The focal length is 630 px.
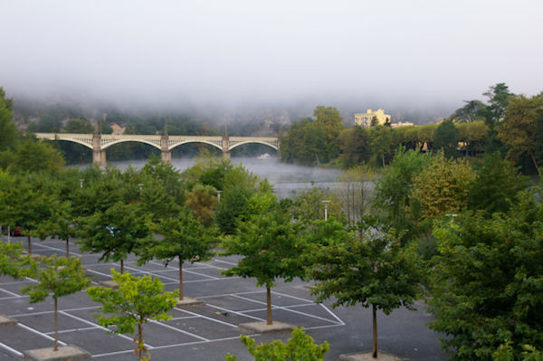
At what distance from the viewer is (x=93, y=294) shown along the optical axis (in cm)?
1823

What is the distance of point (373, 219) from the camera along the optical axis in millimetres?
21734

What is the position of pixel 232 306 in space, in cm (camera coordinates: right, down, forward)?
(-187, 597, 3002)

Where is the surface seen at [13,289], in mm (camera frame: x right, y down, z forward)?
(-13530, 5734, 33125)

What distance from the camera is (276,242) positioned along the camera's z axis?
1024 inches

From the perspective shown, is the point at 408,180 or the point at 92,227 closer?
the point at 92,227

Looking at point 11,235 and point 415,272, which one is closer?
point 415,272

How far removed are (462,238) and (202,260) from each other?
51.9ft

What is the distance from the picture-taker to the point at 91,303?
29.9 m

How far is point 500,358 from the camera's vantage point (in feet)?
42.9

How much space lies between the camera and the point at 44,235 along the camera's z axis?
39.7 metres

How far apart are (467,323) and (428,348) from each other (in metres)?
7.98

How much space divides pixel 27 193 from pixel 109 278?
38.9ft

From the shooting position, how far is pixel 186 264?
139 feet

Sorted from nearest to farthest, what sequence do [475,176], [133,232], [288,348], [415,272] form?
[288,348] < [415,272] < [133,232] < [475,176]

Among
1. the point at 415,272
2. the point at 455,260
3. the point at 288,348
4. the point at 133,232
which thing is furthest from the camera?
the point at 133,232

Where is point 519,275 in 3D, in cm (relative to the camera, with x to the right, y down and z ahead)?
(587, 225, 1501)

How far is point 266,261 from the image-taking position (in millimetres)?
25594

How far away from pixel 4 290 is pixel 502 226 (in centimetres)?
2619

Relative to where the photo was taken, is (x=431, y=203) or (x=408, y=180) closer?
(x=431, y=203)

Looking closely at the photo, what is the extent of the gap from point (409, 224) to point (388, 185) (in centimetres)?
1127

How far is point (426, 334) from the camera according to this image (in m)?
25.0

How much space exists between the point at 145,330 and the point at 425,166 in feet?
134
